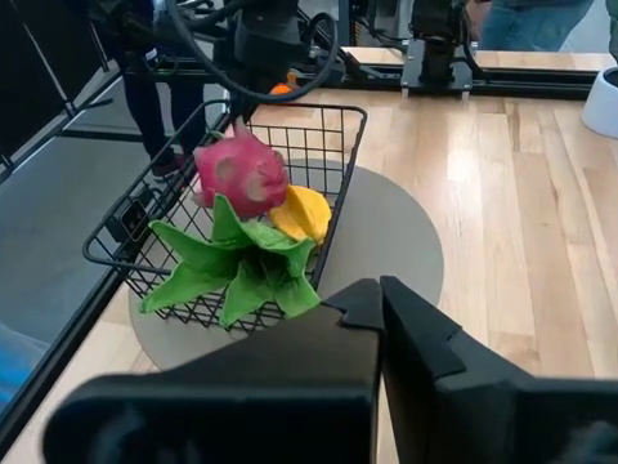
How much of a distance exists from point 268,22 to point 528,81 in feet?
1.887

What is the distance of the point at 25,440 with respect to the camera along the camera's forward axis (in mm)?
390

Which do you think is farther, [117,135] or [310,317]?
[117,135]

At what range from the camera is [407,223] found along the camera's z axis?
0.533 metres

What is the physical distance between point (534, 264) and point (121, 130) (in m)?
2.478

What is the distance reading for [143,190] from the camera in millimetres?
568

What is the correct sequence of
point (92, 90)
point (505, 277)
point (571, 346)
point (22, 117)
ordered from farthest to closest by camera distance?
1. point (92, 90)
2. point (22, 117)
3. point (505, 277)
4. point (571, 346)

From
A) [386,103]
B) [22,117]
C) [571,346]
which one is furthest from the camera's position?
[22,117]

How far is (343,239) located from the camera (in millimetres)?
526

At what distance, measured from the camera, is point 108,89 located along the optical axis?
285.1 centimetres

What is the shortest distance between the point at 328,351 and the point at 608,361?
43.9 cm

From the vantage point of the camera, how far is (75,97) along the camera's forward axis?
269.6 centimetres

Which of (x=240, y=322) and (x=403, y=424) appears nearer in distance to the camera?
(x=403, y=424)

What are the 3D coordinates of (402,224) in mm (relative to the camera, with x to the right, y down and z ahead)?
(121, -9, 532)

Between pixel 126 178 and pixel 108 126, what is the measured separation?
575 millimetres

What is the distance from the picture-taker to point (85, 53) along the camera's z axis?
2.746 metres

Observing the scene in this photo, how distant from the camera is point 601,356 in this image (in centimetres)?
38.5

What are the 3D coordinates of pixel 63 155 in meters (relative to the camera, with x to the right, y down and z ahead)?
(-1.354, -0.425, 2.327)

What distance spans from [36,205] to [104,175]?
0.335 m

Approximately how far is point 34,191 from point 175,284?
2.292 m

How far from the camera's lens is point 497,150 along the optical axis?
62.4cm

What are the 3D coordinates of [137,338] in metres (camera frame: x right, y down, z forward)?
(-0.184, 0.114, 0.453)
